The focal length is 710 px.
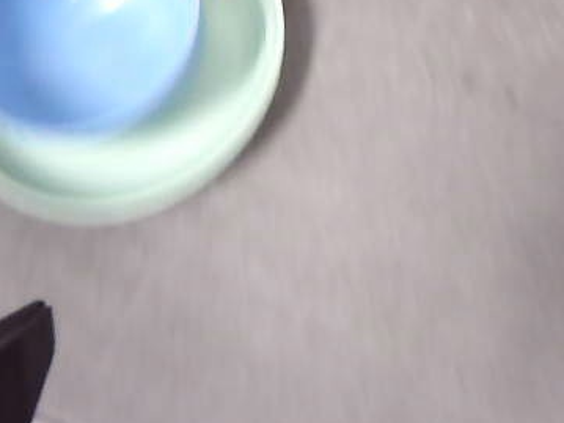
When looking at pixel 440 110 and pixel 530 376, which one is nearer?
pixel 530 376

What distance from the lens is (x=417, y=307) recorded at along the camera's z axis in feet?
1.167

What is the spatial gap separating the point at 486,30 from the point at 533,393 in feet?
0.617

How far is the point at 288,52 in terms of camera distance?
39.9cm

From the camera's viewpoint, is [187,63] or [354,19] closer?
[187,63]

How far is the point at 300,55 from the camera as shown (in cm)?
39.6

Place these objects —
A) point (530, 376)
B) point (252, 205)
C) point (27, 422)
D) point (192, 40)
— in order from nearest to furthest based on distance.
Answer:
point (27, 422)
point (530, 376)
point (192, 40)
point (252, 205)

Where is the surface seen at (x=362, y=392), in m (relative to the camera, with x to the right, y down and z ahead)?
(0.039, 0.088, 0.354)

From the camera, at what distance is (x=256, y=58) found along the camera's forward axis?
0.394 meters

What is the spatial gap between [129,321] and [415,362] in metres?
0.151

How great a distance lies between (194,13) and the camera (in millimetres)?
365

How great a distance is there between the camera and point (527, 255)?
1.146 feet

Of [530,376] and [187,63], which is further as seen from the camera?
[187,63]

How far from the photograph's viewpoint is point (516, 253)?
351mm

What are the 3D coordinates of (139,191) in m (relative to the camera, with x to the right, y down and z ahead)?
(-0.078, -0.011, 0.391)

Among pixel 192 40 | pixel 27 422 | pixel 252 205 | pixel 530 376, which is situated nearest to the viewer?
pixel 27 422

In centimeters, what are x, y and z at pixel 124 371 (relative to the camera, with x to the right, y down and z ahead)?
(-8.1, 8.3, 38.2)

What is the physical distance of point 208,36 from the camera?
0.397 metres

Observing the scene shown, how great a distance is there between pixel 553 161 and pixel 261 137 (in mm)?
155

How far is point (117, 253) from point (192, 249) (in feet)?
0.143

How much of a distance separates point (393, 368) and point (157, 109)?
18.2 centimetres

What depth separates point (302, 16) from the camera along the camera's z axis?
0.402m

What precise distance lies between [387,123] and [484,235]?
7.8 centimetres
